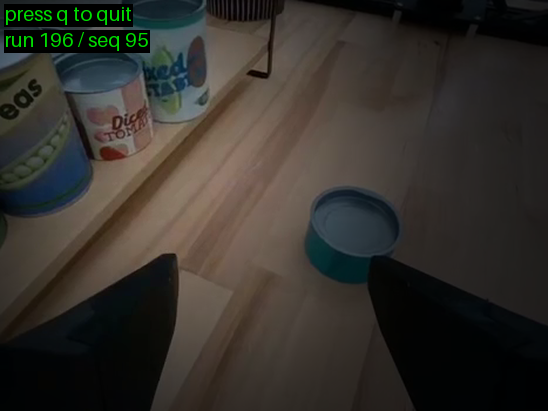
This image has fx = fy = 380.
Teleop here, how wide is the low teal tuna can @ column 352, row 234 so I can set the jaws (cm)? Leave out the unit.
6.1
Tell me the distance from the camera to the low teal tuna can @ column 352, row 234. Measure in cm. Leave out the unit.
27.5
